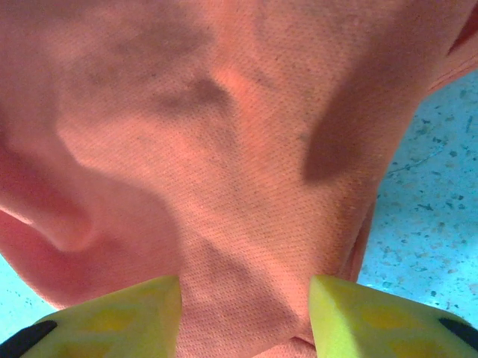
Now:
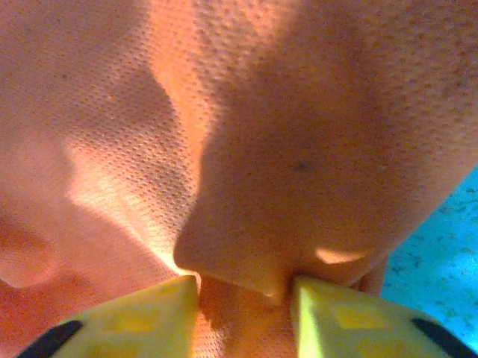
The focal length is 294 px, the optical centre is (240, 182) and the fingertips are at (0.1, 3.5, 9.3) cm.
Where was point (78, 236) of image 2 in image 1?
[122, 209]
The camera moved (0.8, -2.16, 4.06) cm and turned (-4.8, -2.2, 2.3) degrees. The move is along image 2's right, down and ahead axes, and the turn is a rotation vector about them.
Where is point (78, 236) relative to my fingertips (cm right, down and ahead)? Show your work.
Match in image 1: (122, 209)
Lens distortion: small
Without the rotation = (122, 209) rotated by (4.8, 2.2, -2.3) degrees = (136, 188)
Parallax in x = 136 - 78 = 58 px
Pixels from centre = 136 - 240 = -104 px
Depth = (focal length * move right - pixels from centre * move ahead) / parallax = (294 * 0.8 - (-104) * 4.06) / 58 = (235.2 - (-422.24)) / 58 = 657.44 / 58 = 11.3 cm
Right of the camera = (x - centre x) * depth / focal length = (78 - 240) * 11.3 / 294 = -6.2 cm
Down from the camera = (y - centre y) * depth / focal length = (236 - 182) * 11.3 / 294 = 2.1 cm
Offset = (right, down, depth) - fingertips = (-6.2, 2.1, 11.3) - (0.1, 3.5, 9.3) = (-6.3, -1.4, 2.0) cm
Between the fingers? no
